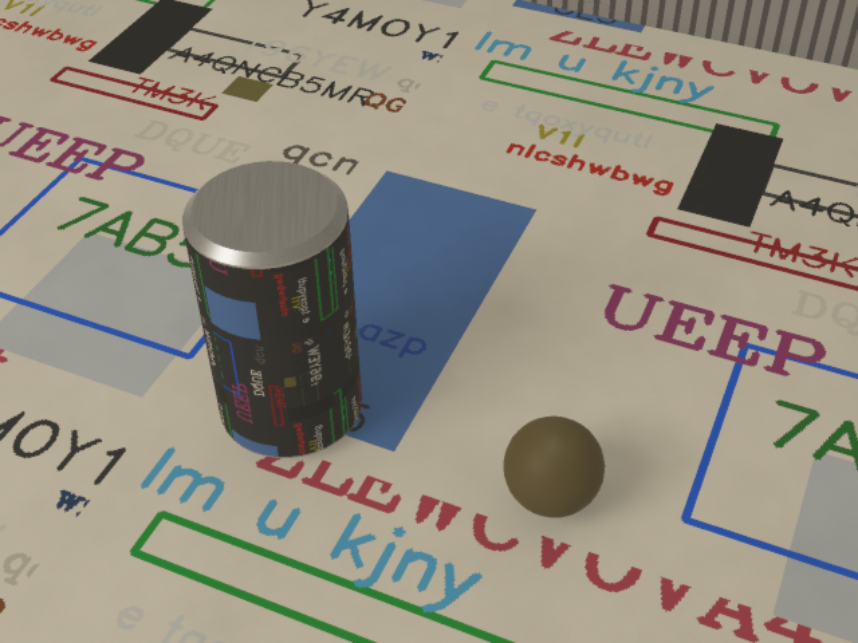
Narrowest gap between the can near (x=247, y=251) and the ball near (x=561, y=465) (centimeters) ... 7.4
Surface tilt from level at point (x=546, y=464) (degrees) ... 38
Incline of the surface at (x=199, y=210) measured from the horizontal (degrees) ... 1
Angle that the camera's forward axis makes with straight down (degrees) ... 46
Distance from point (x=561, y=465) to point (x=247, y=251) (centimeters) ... 15.3
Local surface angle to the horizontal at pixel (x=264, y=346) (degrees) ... 90
